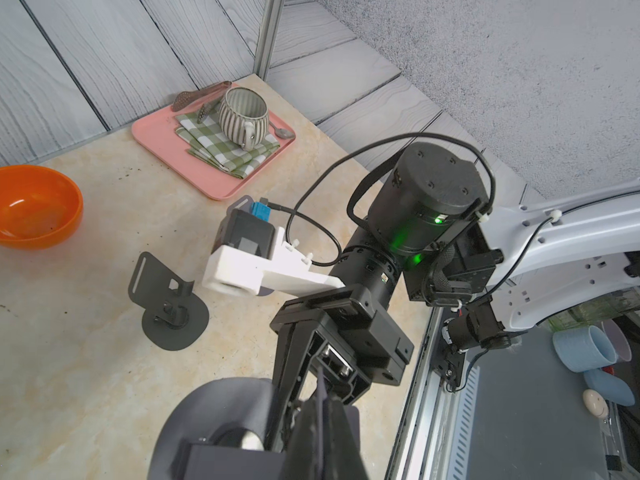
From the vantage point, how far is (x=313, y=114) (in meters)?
0.79

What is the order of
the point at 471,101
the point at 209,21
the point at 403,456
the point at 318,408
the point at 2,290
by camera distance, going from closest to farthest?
1. the point at 318,408
2. the point at 2,290
3. the point at 403,456
4. the point at 209,21
5. the point at 471,101

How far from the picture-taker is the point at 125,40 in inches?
17.53

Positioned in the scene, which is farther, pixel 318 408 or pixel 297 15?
pixel 297 15

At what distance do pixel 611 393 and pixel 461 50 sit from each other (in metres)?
0.84

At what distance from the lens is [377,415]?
439mm

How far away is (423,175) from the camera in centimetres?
17.1

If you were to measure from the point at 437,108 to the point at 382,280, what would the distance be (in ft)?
1.93

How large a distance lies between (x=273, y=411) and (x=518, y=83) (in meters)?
0.69

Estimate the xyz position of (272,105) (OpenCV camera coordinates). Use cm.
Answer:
(-12.6, -32.9, 72.4)

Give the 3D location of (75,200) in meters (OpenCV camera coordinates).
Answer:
(-0.334, -0.050, 0.361)

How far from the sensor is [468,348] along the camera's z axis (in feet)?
1.79

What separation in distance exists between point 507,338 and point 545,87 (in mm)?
450

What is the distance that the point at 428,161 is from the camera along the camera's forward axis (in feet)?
0.58

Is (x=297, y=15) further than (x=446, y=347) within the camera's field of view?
Yes

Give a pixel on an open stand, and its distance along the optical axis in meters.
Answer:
[169,310], 0.327 meters

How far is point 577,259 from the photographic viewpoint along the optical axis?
0.803ft

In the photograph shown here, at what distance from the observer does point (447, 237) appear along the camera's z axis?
0.20m
